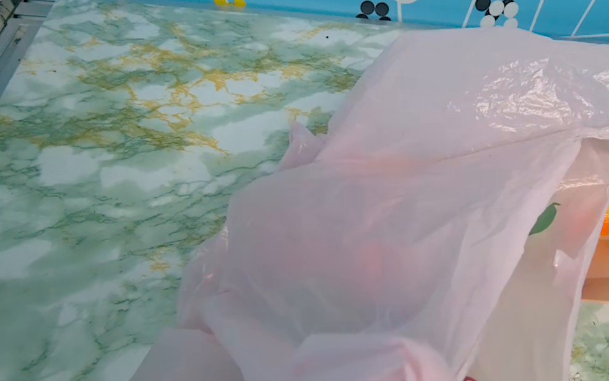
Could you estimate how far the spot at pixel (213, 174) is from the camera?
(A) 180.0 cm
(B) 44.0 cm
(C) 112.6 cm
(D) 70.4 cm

B

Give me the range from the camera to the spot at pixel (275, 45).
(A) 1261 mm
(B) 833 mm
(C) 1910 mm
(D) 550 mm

D

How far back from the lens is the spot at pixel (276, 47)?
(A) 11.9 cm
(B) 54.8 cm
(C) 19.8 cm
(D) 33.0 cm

B

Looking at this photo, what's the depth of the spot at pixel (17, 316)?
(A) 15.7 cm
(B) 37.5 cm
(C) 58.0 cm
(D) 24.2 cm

B

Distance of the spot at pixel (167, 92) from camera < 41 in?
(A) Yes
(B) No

A

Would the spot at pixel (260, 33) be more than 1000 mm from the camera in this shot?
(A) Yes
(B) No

B

